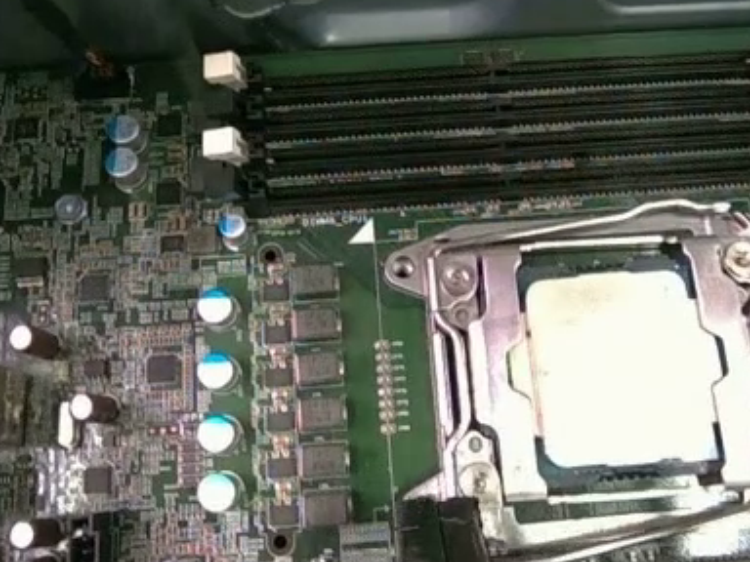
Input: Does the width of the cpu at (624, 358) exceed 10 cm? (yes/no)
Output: no
